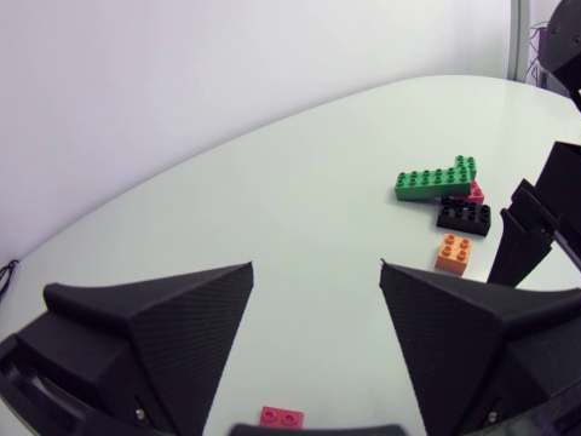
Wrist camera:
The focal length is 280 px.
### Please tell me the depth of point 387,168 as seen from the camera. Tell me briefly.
That's 37.6 centimeters.

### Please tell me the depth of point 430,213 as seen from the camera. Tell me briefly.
That's 29.8 centimeters.

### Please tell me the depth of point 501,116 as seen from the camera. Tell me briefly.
That's 43.0 centimeters.

